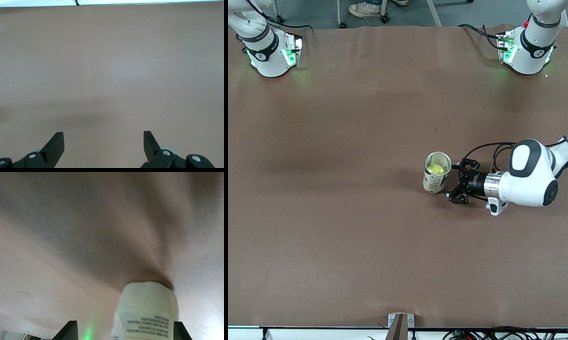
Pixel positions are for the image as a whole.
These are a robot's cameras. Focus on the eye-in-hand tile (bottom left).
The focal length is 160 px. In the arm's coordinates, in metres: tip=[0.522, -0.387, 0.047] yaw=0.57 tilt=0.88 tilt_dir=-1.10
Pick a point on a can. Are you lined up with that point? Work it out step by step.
Can: pixel (145, 326)
Going straight down, the gripper lands at: (131, 287)
Offset right in the picture ~ 0.019 m
Offset up in the picture ~ 0.014 m, ignoring height (the point only appears below the landing spot because of the viewpoint)
Picture right, in the arm's axes = (cos(yaw), sin(yaw)) = (cos(0.57), sin(0.57)) = (0.842, 0.540)
Picture up, in the arm's axes = (-sin(yaw), cos(yaw)) = (-0.540, 0.842)
Move = offset right * picture right + offset up * picture up = 0.019 * (0.842, 0.540) + 0.014 * (-0.540, 0.842) = (0.008, 0.022) m
New position = tip + move = (0.522, -0.387) + (0.008, 0.022) = (0.530, -0.365) m
Distance to move = sqrt(0.008**2 + 0.022**2) = 0.023 m
Lined up (within 0.02 m)? 0.023 >= 0.02, so no
